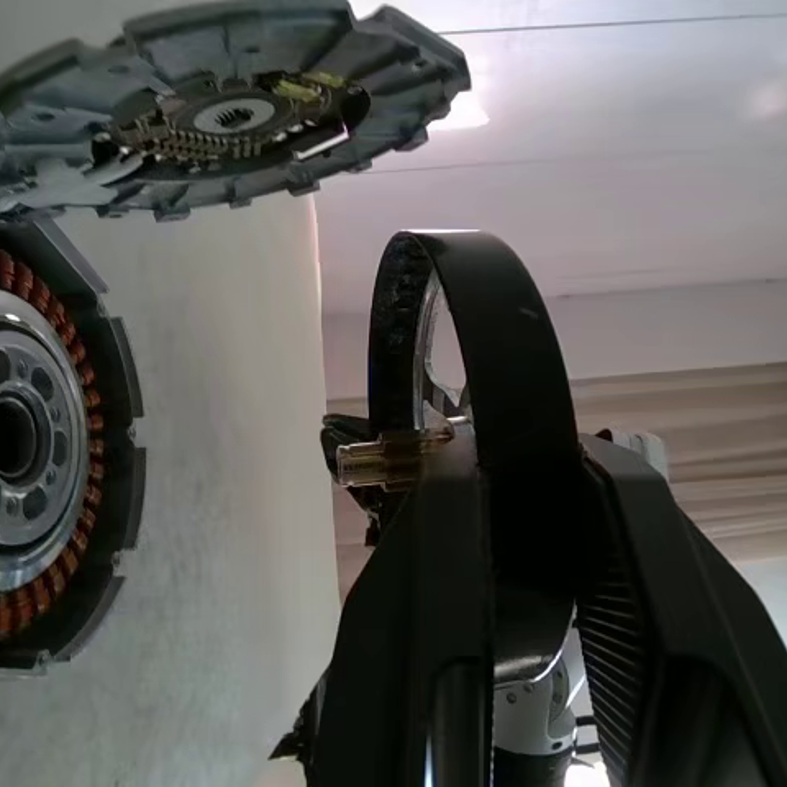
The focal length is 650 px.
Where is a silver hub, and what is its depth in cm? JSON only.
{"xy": [9, 458], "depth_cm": 13.5}
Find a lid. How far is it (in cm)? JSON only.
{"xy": [223, 102], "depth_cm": 11.8}
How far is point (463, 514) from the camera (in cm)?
6.9
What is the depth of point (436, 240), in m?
0.113
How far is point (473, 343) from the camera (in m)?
0.092
